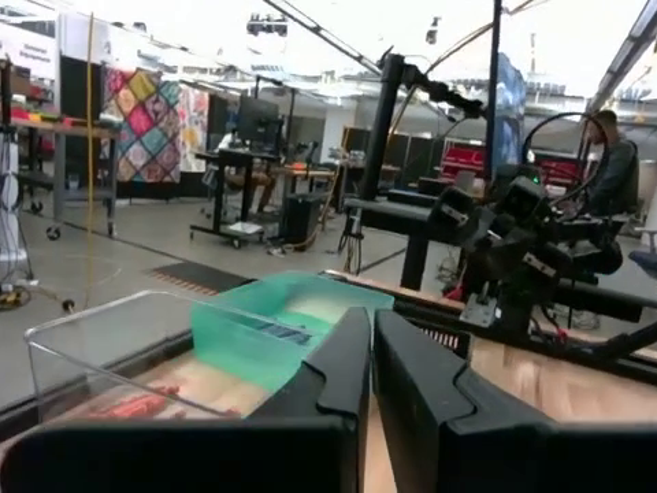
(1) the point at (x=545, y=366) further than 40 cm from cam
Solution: Yes.
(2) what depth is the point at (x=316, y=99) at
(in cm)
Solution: 560.0 cm.
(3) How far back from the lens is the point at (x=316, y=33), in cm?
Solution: 488.4 cm.
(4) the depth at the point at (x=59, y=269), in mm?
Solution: 3221 mm.
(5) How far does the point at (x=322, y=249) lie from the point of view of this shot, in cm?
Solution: 478.4 cm.
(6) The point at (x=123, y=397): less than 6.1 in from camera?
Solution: No.
